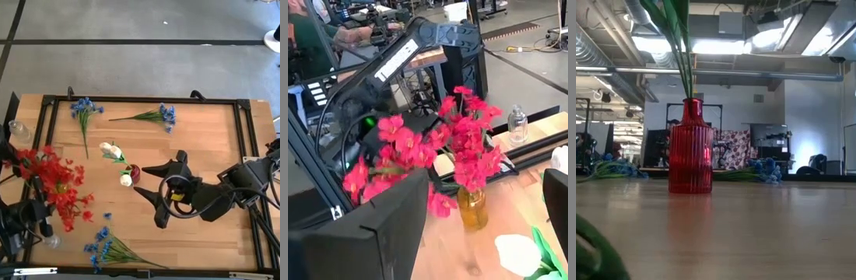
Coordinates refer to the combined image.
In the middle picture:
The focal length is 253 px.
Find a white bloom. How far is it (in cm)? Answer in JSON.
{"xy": [521, 253], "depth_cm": 21.9}
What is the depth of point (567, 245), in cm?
8.5
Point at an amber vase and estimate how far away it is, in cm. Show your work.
Location: (472, 209)
Endpoints: (459, 209), (485, 206)
Apparent size = √((485 - 459)² + (209 - 206)²) = 26 px
Actual size ≈ 5.9 cm
Depth = focal length × actual size / apparent size = 253 × 5.9 / 26 = 57.4 cm
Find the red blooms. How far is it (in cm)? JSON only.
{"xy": [463, 152], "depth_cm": 41.9}
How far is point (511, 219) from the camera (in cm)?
60.0
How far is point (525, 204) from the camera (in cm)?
62.9
